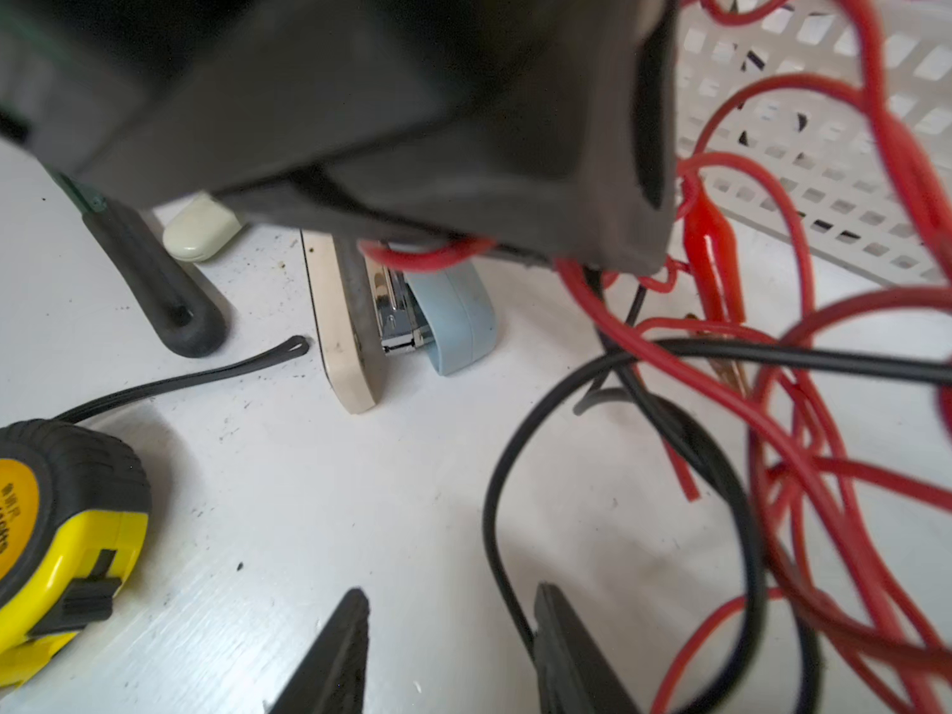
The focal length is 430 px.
Relative to the black tool handle located at (158, 283), tell me if the stapler located at (393, 308) is right or left in the image. Answer: right
Does the gripper have to shift right to be in line with the yellow tape measure located at (13, 564), which stays put? Answer: no
The stapler located at (393, 308) won't move. To reach it, does the yellow tape measure located at (13, 564) go up or down in the image? Answer: up
Tell me whether the yellow tape measure located at (13, 564) needs to go down or up in the image to reach the black tool handle located at (158, 283). Answer: up
If a person carried the black tool handle located at (158, 283) to the yellow tape measure located at (13, 564), would they be moving it farther from the camera or closer to the camera? Answer: closer
